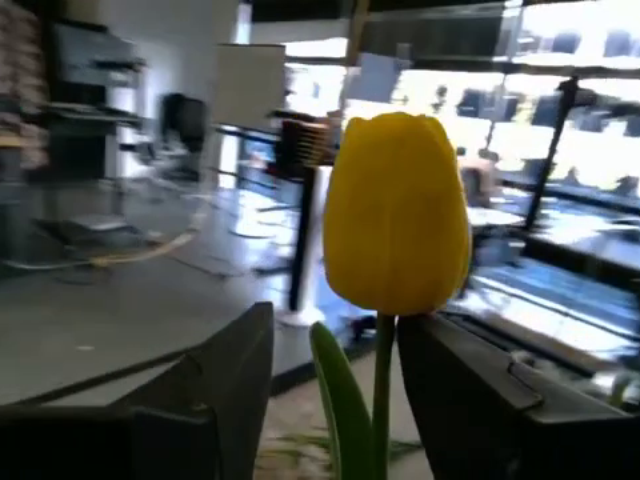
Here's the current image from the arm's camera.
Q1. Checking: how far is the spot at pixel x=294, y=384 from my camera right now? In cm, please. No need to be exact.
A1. 60

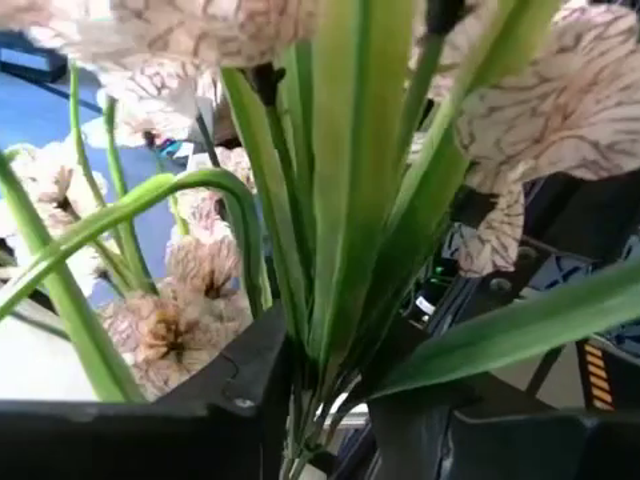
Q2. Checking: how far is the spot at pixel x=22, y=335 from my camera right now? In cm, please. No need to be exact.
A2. 40

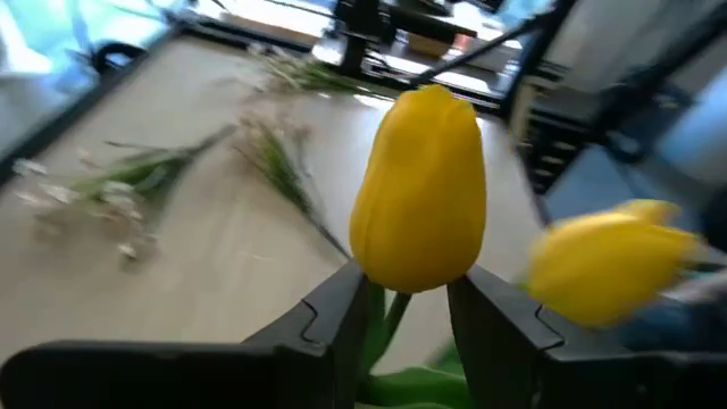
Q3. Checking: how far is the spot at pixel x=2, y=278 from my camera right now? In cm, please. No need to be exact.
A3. 34

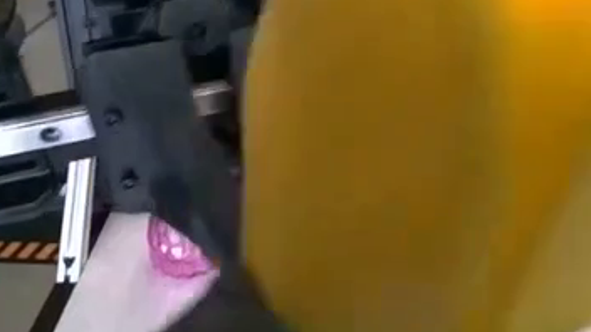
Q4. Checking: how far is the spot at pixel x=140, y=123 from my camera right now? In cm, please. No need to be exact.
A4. 16

